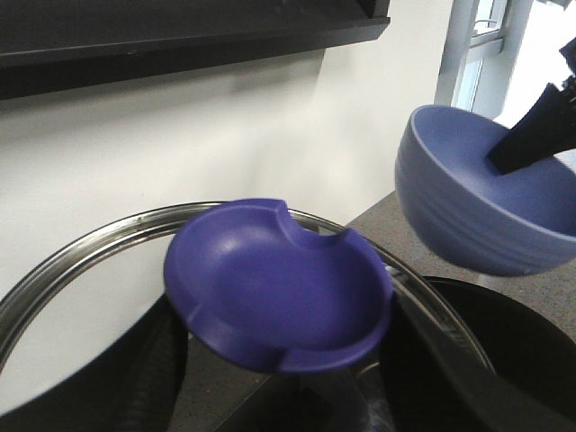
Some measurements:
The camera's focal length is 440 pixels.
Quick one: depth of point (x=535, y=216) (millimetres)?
It's roughly 331 millimetres from the lens.
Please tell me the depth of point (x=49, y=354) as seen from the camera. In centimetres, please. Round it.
Estimated at 35 centimetres.
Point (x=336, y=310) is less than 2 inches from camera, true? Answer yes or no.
no
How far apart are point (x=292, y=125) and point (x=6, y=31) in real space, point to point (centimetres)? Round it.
Roughly 33 centimetres.
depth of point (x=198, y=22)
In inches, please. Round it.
Point (x=198, y=22) sits about 12 inches away.
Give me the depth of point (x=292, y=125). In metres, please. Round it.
The camera is 0.52 metres from point (x=292, y=125).
